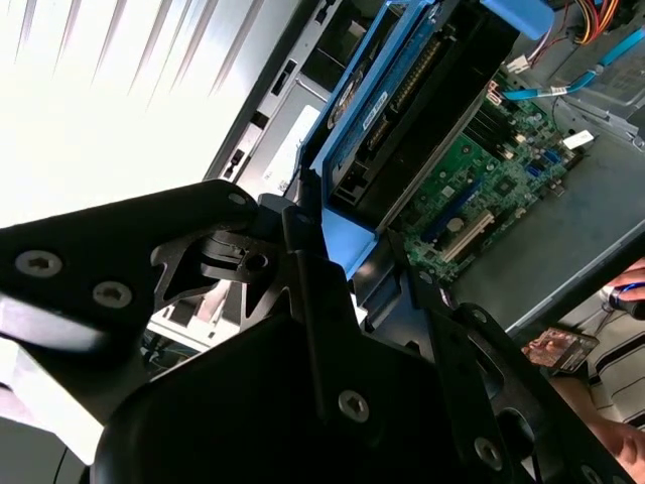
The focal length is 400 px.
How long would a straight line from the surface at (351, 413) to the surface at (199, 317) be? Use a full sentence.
The estimated distance from the surface at (199, 317) to the surface at (351, 413) is 60.0 cm.

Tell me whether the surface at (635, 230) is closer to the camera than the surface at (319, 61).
No.

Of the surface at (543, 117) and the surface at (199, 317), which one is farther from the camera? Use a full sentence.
In terms of distance to the camera, between the surface at (199, 317) and the surface at (543, 117) the larger belongs to the surface at (199, 317).

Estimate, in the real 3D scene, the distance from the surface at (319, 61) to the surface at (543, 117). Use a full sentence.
Taking depth into account, the surface at (319, 61) and the surface at (543, 117) are 29.7 cm apart.

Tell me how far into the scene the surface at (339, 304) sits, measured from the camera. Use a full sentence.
The estimated depth of the surface at (339, 304) from the camera is 8.6 cm.

